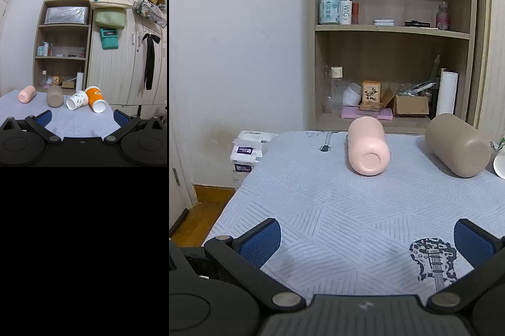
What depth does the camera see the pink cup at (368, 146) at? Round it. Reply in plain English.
38 cm or so.
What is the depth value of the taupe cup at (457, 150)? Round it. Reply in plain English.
About 37 cm from the camera.
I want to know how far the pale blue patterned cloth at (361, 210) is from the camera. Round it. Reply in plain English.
Roughly 33 cm.
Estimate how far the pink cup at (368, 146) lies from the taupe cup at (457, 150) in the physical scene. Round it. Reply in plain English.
roughly 13 cm
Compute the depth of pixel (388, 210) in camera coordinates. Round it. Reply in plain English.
Maybe 33 cm.
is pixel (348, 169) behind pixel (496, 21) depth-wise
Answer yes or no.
No.
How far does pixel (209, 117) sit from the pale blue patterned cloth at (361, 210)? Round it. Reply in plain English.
They're about 121 cm apart.
